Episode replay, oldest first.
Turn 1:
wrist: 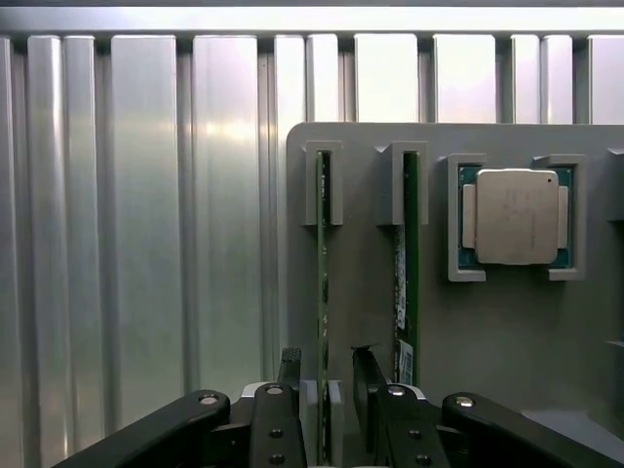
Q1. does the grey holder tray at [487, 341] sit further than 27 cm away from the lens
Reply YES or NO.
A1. NO.

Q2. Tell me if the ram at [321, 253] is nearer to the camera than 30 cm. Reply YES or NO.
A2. YES.

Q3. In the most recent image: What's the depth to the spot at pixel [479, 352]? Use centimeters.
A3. About 18.6 cm.

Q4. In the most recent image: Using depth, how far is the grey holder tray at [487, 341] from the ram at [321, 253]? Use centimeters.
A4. About 9.5 cm.

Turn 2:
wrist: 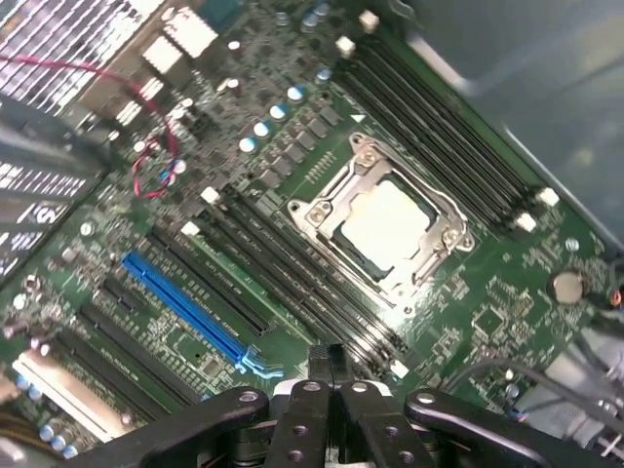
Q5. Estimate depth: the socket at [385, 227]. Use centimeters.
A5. About 23.0 cm.

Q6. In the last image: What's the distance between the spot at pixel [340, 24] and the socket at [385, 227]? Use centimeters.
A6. About 12.6 cm.

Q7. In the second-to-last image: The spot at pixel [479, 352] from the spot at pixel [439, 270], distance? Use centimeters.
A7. About 4.5 cm.

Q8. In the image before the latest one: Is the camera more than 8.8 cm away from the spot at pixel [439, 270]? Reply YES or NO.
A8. YES.

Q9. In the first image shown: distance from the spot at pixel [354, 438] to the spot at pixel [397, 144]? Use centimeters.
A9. About 13.8 cm.

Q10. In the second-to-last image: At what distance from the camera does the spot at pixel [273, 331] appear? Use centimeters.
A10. About 19.1 cm.

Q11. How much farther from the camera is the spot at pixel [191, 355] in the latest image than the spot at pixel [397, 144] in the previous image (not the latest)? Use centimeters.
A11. 7.2 cm.

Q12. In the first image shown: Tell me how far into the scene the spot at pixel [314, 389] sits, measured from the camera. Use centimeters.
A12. About 17.8 cm.

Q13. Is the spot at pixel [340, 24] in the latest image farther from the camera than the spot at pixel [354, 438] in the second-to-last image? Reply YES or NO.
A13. YES.

